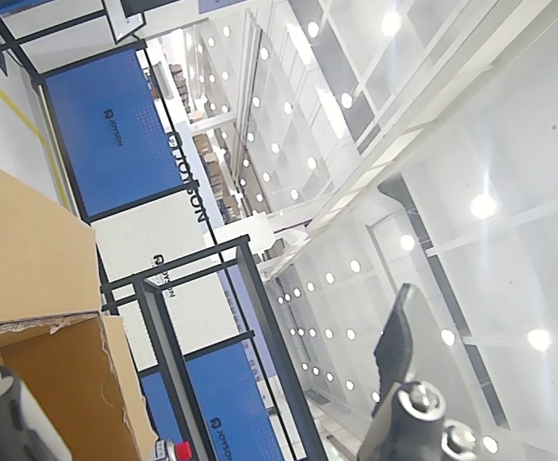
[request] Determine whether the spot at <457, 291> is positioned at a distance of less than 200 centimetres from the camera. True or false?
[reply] False
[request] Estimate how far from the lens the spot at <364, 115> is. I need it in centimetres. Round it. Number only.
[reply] 547
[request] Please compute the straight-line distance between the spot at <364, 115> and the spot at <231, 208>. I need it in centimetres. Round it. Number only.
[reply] 215
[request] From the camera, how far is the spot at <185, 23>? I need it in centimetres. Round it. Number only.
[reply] 374
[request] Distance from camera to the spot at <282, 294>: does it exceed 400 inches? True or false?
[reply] False
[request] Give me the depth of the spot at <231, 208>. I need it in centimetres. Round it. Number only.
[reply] 568
